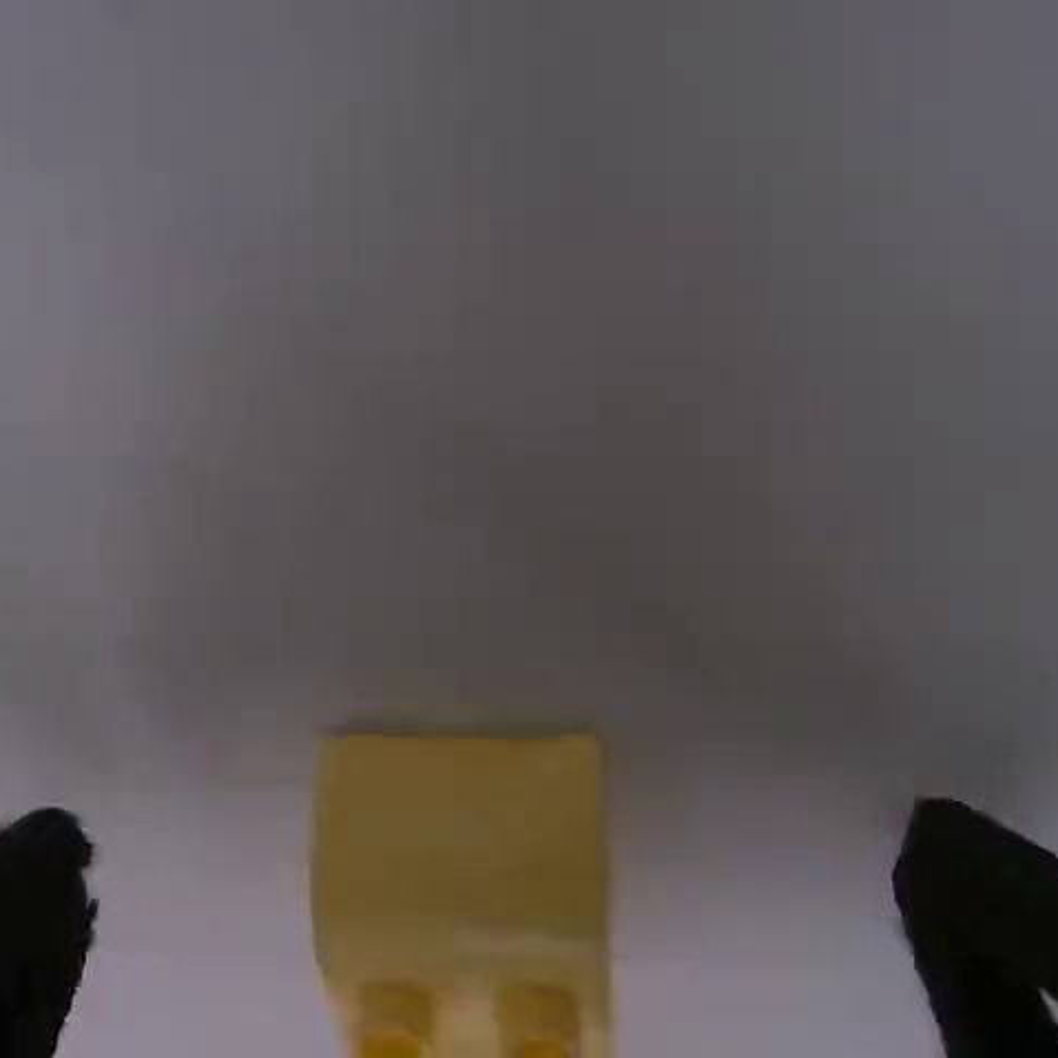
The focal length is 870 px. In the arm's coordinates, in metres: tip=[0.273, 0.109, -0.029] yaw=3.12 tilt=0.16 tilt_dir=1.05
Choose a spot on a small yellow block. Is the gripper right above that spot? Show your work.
Small yellow block: pixel (461, 848)
Where the gripper would land: (498, 855)
Gap right in the picture ≈ -0.003 m
Gap up in the picture ≈ 0.002 m
Picture right, in the arm's axes = (cos(yaw), sin(yaw)) = (cos(3.12), sin(3.12)) = (-1.000, 0.022)
Picture up, in the arm's axes = (-sin(yaw), cos(yaw)) = (-0.022, -1.000)
Move = gap right · picture right + gap up · picture up = -0.003 · (-1.000, 0.022) + 0.002 · (-0.022, -1.000) = (0.003, -0.002) m
Target = tip + move = (0.273, 0.109) + (0.003, -0.002) = (0.276, 0.107) m
Length of the move = √(0.003² + (-0.002)²) = 0.004 m
Lined up (within 0.02 m)? 0.004 < 0.02, so yes
